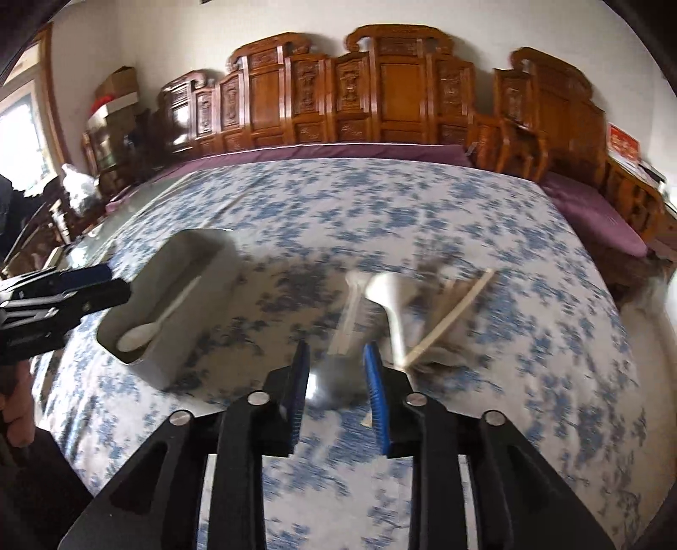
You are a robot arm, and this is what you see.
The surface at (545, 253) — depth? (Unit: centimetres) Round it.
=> 31 cm.
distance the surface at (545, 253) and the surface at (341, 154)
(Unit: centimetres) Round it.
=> 89 cm.
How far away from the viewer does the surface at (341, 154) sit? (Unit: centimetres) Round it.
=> 98 cm.
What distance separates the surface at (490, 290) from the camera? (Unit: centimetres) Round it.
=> 27 cm.
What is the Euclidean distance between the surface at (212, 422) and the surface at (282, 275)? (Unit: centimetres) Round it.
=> 26 cm.
